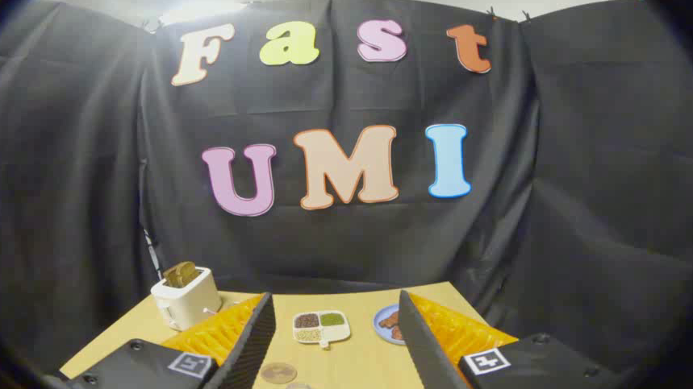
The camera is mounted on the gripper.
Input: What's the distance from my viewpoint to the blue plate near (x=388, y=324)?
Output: 64.2 centimeters
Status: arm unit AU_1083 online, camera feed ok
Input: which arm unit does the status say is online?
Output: AU_1083
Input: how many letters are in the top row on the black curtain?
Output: There are four letters in the top row.
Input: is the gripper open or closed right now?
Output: It's open
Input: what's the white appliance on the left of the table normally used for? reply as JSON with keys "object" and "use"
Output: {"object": "toaster", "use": "toasting bread"}
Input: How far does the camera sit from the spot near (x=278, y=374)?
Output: 44.8 centimeters
